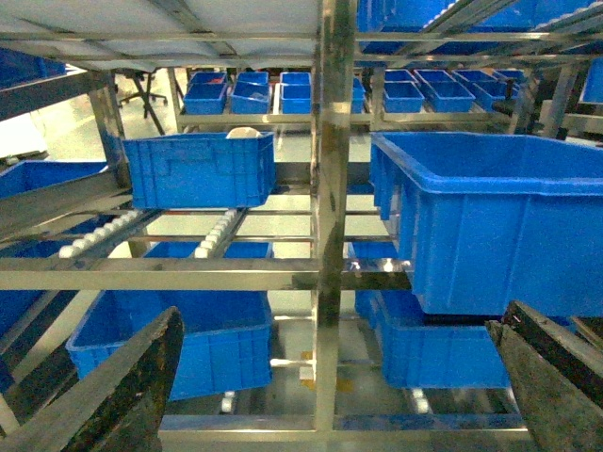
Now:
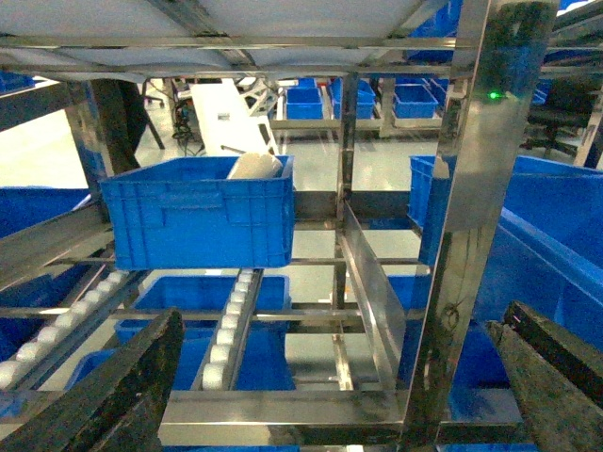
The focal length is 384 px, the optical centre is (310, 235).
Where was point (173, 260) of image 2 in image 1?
[176, 201]
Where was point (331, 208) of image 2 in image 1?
[307, 177]
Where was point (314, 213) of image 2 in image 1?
[293, 181]
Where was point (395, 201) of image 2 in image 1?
[359, 170]
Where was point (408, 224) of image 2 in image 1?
[370, 189]
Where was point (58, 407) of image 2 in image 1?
on the gripper
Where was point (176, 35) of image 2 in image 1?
[174, 31]
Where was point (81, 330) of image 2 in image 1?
[110, 241]
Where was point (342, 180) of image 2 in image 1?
[316, 153]
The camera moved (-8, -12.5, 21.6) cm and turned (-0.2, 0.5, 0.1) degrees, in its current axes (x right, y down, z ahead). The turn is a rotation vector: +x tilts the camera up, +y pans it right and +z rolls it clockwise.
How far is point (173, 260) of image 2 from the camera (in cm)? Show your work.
Match in image 1: (176, 201)
Lens distortion: small
Without the rotation = (176, 201) rotated by (0.2, -0.5, -0.1) degrees = (172, 200)
Shift in y = 200 - 260 = -60 px
Pixels from centre = 200 - 235 = -35 px
Depth = (focal length * move down - pixels from centre * move ahead) / shift = (384 * (-12.5) - (-35) * 21.6) / (-60) = (-4800 - (-756)) / (-60) = -4044 / (-60) = 67.4 cm
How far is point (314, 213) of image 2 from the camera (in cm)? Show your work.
Match in image 1: (293, 181)
Lens distortion: small
Without the rotation = (293, 181) rotated by (0.2, -0.5, -0.1) degrees = (290, 180)
Shift in y = 180 - 213 = -33 px
Pixels from centre = 180 - 235 = -55 px
Depth = (focal length * move down - pixels from centre * move ahead) / shift = (384 * (-12.5) - (-55) * 21.6) / (-33) = (-4800 - (-1188)) / (-33) = -3612 / (-33) = 109.5 cm
